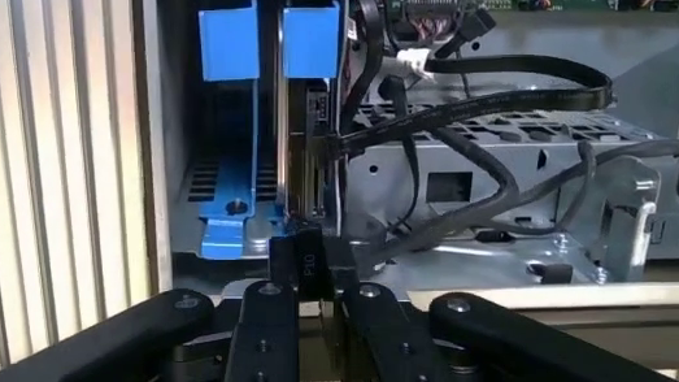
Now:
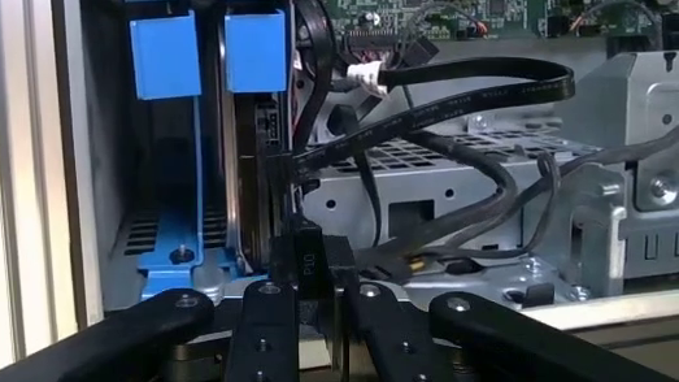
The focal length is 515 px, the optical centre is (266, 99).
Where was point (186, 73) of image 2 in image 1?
[246, 59]
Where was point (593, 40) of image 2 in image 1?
[670, 15]
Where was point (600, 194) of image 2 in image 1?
[633, 187]
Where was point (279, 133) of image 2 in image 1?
[328, 113]
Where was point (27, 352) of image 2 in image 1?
[102, 265]
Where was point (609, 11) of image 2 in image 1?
out of view
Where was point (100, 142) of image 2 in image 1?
[169, 107]
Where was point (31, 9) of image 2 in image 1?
out of view
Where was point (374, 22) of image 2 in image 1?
out of view
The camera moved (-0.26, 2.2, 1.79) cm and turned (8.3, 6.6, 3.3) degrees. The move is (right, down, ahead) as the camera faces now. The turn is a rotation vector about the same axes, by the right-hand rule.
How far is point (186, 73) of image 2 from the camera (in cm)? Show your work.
Match in image 1: (246, 59)
Lens distortion: small
With the camera's turn undone = (246, 59) rotated by (-8.3, -6.6, -3.3) degrees = (186, 137)
Shift in y = 137 − 73 = 64 px
Pixels from centre = 137 − 99 = 38 px
Depth = (focal length × move down − pixels from centre × move ahead) ÷ shift = (515 × 2.2 − 38 × 1.79) ÷ 64 = (1133 − 68.02) ÷ 64 = 1064.98 ÷ 64 = 16.6 cm
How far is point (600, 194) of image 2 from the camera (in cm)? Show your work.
Match in image 1: (633, 187)
Lens distortion: small
With the camera's turn undone = (633, 187) rotated by (-8.3, -6.6, -3.3) degrees = (566, 238)
Shift in y = 238 − 194 = 44 px
Pixels from centre = 238 − 99 = 139 px
Depth = (focal length × move down − pixels from centre × move ahead) ÷ shift = (515 × 2.2 − 139 × 1.79) ÷ 44 = (1133 − 248.81) ÷ 44 = 884.19 ÷ 44 = 20.1 cm
